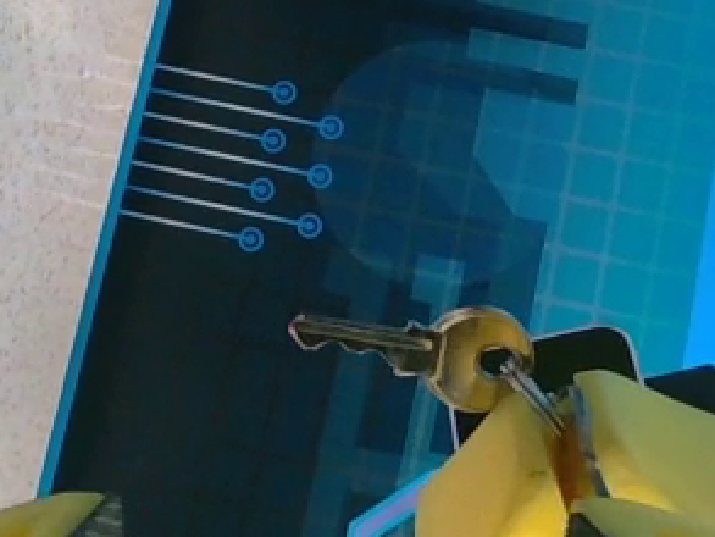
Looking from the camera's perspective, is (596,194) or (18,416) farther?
(596,194)

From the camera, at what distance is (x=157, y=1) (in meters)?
0.625

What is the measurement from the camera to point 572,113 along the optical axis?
70.4 cm

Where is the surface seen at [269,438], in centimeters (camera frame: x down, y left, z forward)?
(11.9, 6.2, 68.1)

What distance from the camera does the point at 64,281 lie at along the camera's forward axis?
0.563m

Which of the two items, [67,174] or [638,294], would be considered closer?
[67,174]

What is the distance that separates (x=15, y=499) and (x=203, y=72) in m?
0.325

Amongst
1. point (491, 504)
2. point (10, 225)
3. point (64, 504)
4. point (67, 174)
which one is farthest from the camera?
point (67, 174)

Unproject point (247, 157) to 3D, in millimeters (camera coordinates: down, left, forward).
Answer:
(-82, 81, 696)

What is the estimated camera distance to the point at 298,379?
68.5 cm

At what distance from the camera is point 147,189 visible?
2.272ft

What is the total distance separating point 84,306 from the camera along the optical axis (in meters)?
0.629

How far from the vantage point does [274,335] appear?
2.254 feet

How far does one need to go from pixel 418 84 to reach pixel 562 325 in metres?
0.205

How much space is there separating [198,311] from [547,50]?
0.323 meters

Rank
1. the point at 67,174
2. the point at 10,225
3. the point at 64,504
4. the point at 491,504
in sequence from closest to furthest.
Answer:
1. the point at 64,504
2. the point at 491,504
3. the point at 10,225
4. the point at 67,174

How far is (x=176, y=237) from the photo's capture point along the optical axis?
69.1 centimetres

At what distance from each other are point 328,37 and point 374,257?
0.553ft

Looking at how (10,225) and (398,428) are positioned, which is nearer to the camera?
(10,225)

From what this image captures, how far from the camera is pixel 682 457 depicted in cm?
11.7

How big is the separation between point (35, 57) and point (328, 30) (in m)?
0.310

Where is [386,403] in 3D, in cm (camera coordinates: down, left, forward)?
(9.5, -2.0, 68.5)

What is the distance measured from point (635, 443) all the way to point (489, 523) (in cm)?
2.0
